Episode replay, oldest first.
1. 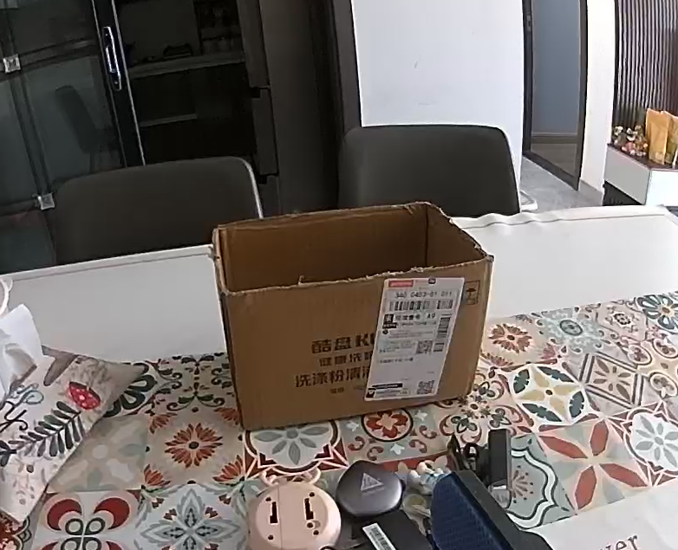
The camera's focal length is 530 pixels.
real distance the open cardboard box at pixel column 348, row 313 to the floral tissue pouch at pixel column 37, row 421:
30 centimetres
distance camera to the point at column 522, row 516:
40 centimetres
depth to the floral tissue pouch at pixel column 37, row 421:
41 centimetres
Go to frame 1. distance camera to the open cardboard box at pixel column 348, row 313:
45 centimetres
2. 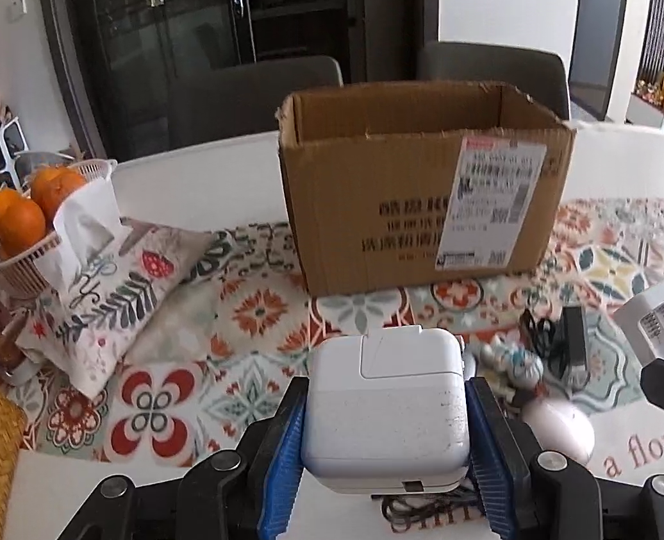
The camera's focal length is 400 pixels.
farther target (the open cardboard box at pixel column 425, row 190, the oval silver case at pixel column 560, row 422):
The open cardboard box
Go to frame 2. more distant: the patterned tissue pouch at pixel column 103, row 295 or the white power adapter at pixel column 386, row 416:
The patterned tissue pouch
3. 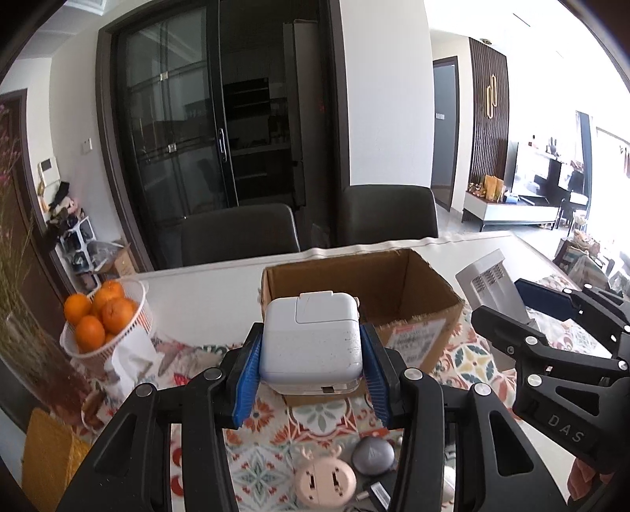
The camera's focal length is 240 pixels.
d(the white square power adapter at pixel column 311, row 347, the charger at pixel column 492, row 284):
13 centimetres
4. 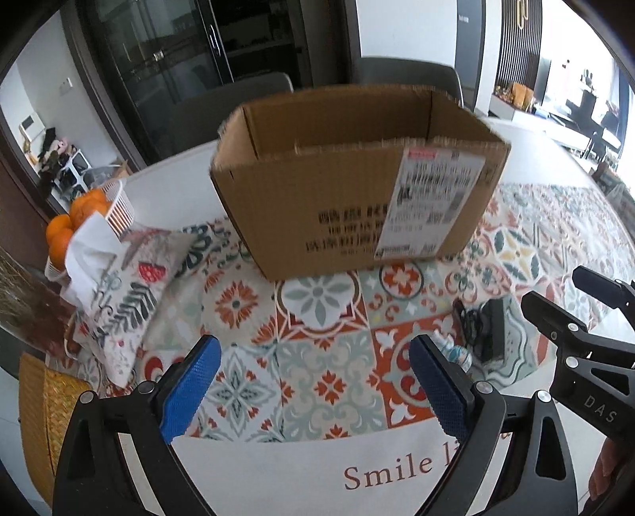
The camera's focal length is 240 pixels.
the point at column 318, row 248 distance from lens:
22 centimetres
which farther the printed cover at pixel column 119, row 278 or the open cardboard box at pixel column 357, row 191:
The printed cover
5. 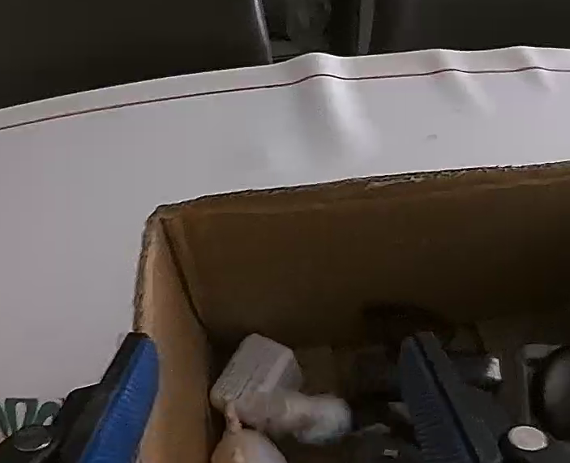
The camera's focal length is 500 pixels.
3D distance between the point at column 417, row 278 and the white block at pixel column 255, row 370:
9 centimetres
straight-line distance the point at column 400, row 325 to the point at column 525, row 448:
20 centimetres
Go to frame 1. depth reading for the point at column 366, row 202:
107 centimetres
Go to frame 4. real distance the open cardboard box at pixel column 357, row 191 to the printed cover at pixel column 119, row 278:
28 centimetres
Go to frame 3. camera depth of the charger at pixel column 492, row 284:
13 centimetres
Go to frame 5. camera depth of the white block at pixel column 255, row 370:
24 centimetres
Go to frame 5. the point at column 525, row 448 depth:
7 centimetres
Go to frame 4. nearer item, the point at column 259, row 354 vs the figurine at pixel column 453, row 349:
The figurine at pixel column 453, row 349
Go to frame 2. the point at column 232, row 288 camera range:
40 centimetres
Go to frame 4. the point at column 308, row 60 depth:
108 centimetres
